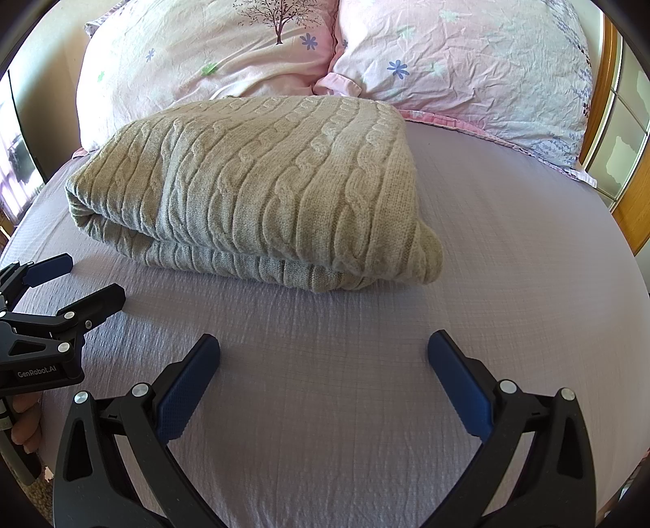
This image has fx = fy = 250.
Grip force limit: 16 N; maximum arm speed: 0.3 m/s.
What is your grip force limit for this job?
The grip force limit is 16 N.

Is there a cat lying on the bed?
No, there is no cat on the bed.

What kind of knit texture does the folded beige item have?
A cable-knit texture

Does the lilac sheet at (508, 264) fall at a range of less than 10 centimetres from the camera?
Nope

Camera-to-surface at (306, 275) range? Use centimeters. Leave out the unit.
10.8

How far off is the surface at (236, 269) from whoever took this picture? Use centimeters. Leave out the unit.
11.6

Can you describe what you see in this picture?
A folded beige knit item lies on a bed with a pale lilac sheet, with two patterned pillows behind it and black grippers with blue pads in the foreground.

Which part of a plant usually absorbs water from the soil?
The roots

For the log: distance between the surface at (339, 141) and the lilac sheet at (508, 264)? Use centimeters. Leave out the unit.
13.3

